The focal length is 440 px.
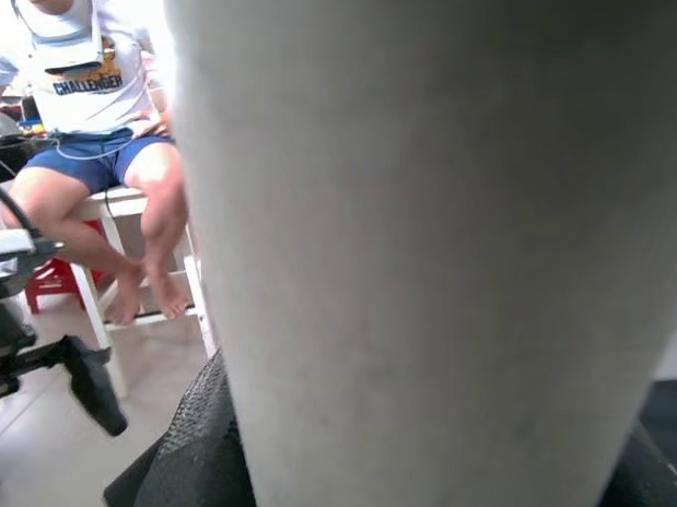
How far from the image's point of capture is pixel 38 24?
1062mm

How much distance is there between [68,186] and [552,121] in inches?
49.10

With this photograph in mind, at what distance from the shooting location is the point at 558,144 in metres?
0.041

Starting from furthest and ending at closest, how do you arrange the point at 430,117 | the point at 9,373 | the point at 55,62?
the point at 55,62, the point at 9,373, the point at 430,117

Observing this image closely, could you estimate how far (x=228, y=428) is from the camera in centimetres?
6.7

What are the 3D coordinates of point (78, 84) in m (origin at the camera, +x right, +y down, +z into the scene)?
(-0.671, -0.436, 1.144)

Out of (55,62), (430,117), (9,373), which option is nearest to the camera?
(430,117)

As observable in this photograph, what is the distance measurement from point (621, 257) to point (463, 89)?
0.081 ft

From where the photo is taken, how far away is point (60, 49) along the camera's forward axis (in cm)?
110.1

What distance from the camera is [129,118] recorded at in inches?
47.09

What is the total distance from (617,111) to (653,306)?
24 mm

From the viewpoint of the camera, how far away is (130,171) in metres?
1.126

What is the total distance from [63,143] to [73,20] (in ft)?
0.999

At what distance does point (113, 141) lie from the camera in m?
1.181

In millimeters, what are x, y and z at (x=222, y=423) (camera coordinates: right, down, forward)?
(-17, 26, 67)

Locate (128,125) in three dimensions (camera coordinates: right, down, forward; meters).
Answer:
(-0.566, -0.347, 1.198)

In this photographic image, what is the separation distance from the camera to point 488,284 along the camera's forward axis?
46 mm

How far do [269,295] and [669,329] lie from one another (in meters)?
0.050

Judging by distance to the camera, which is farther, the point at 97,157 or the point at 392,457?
the point at 97,157

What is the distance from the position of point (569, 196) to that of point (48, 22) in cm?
136.2

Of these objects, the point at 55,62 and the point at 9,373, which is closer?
the point at 9,373

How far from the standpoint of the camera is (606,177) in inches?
1.66

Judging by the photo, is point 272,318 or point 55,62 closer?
point 272,318
